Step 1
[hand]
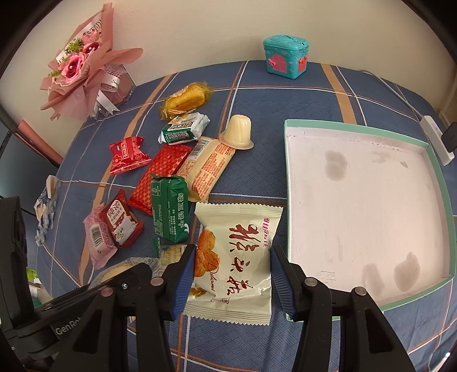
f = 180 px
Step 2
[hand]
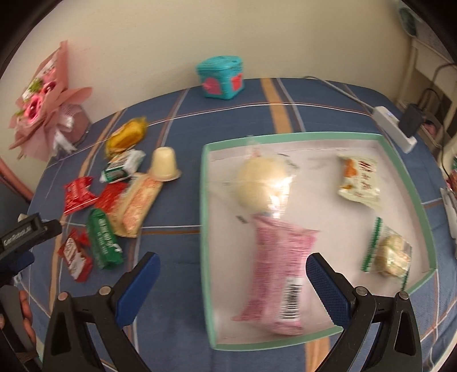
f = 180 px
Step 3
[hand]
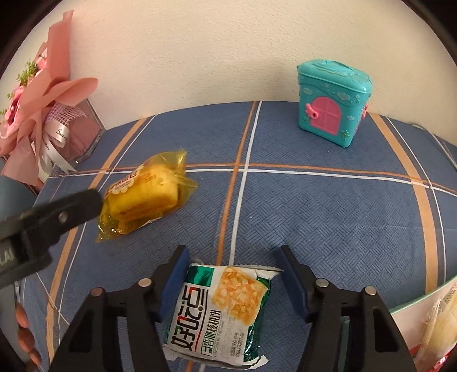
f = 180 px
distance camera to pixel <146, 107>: 0.286 meters.
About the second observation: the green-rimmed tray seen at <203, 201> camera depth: 0.181 meters.
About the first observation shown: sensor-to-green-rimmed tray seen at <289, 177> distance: 0.176 meters.
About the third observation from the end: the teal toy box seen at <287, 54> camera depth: 0.233 meters.
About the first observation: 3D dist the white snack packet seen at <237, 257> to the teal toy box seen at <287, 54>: 0.352 meters.
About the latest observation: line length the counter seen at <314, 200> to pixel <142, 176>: 0.143 meters.
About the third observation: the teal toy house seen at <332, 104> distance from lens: 0.136 meters.
